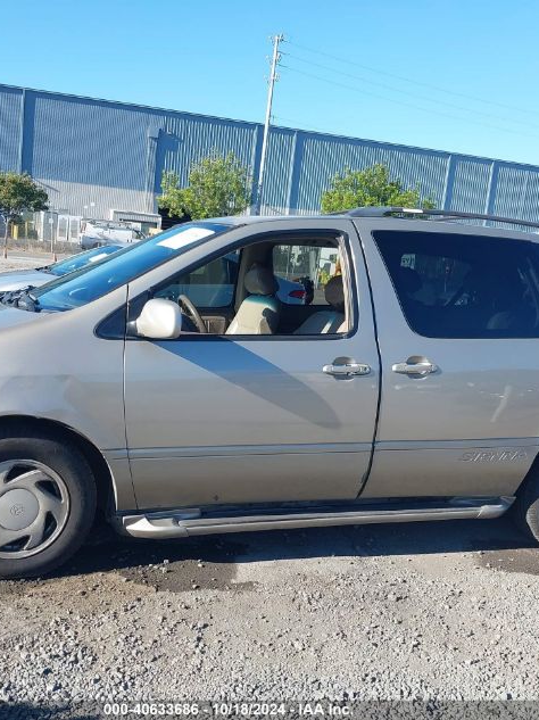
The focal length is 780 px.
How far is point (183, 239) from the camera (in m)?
4.324
